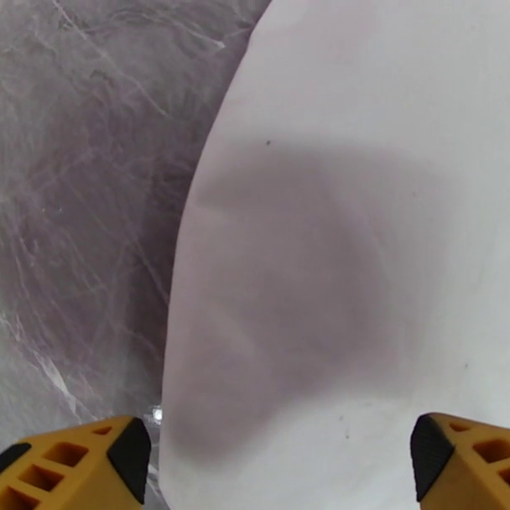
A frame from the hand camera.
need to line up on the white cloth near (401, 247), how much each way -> 0.043 m to the right and 0.032 m up
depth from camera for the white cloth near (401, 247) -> 0.126 m
